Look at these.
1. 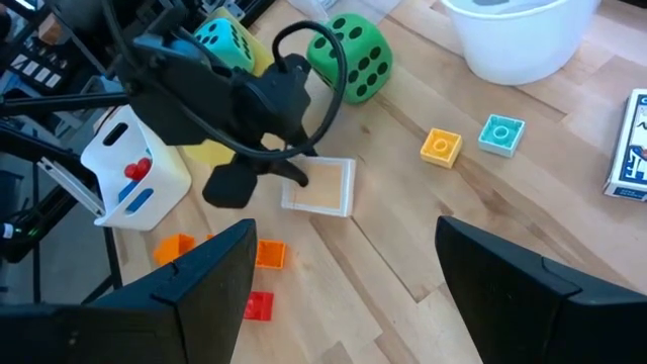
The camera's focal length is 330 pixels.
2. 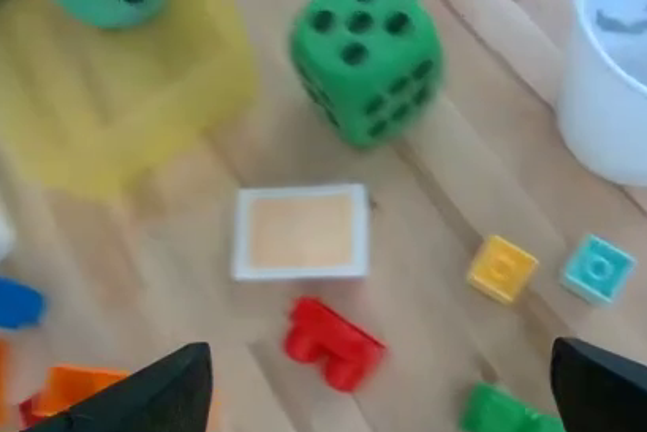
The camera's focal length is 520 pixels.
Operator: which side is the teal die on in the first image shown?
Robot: left
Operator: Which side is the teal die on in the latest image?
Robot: right
